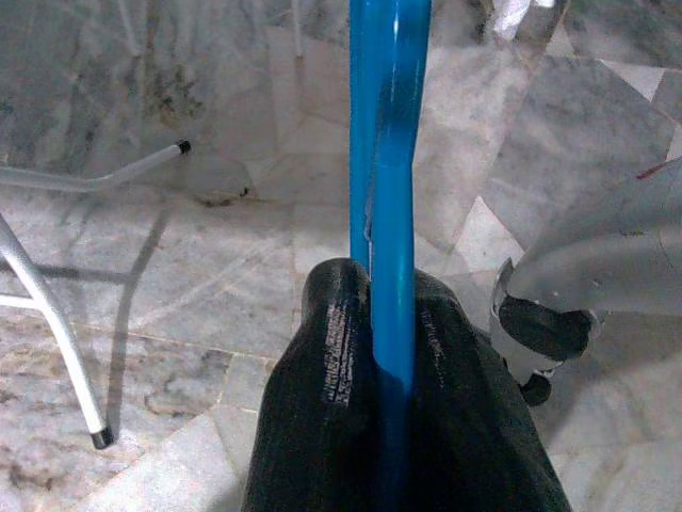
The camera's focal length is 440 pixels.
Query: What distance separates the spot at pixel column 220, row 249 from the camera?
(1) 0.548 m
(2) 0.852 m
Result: 2
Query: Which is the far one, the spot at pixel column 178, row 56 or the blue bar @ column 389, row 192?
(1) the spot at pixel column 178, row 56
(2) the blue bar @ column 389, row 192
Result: 1
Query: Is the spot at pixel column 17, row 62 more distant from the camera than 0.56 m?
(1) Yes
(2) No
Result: 1
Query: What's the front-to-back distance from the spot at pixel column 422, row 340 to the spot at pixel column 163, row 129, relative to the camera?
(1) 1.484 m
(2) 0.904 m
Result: 2
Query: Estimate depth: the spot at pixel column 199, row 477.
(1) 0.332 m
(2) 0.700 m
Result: 2
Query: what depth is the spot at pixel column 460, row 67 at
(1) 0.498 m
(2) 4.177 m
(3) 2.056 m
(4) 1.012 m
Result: 4
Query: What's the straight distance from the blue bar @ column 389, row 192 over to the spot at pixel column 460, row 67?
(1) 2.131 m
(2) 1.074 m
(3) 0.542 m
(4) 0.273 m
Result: 2
